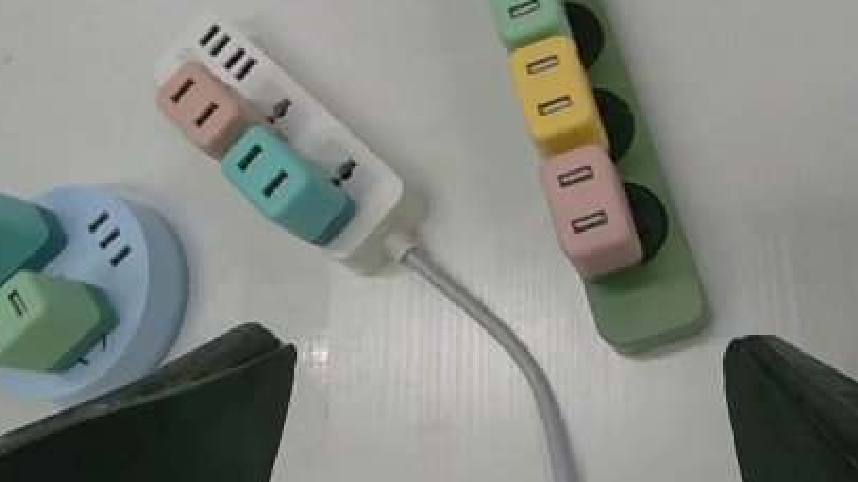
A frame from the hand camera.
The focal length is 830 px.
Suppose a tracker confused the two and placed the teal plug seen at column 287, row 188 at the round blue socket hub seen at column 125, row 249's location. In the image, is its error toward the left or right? Left.
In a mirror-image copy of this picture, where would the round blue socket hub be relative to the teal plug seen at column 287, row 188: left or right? Right.
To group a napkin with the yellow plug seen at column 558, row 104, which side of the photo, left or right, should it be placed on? Right.
